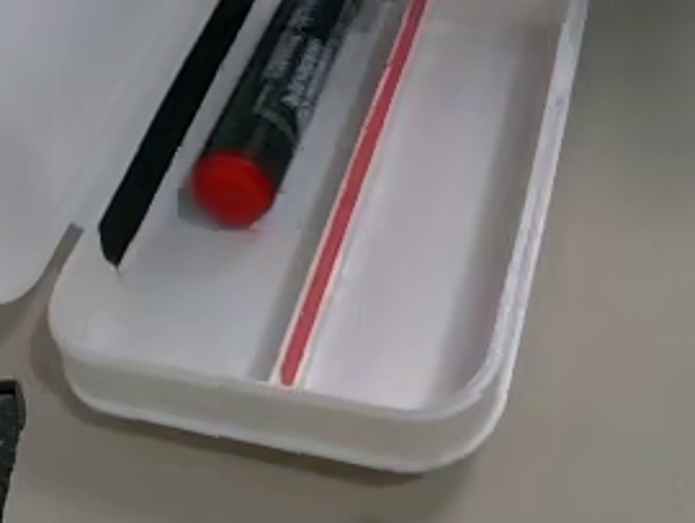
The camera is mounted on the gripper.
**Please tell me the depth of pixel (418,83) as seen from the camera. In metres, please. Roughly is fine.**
0.25

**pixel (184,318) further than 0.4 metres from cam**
no

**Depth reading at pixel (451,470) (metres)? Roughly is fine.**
0.17

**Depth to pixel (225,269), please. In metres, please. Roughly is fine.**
0.21

